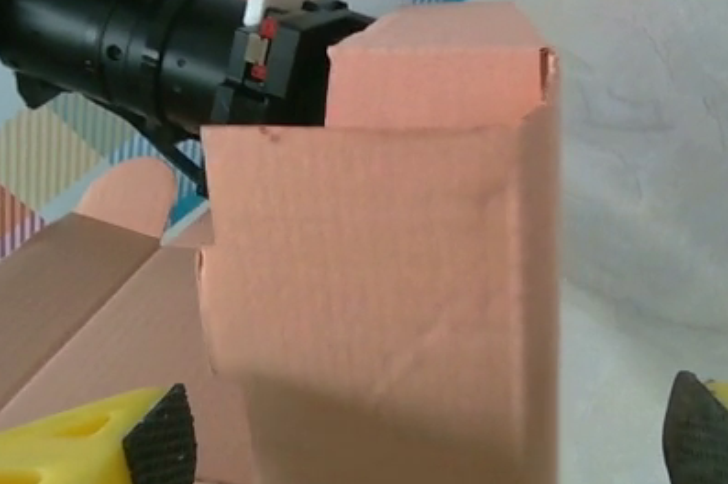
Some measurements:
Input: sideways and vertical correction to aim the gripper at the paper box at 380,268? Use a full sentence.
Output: To line the gripper up with the paper box at 380,268, it should move 0.6 cm left and 2.0 cm up.
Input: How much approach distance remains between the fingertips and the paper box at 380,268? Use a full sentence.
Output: The axial distance from the jaws to the paper box at 380,268 is 0.6 cm.
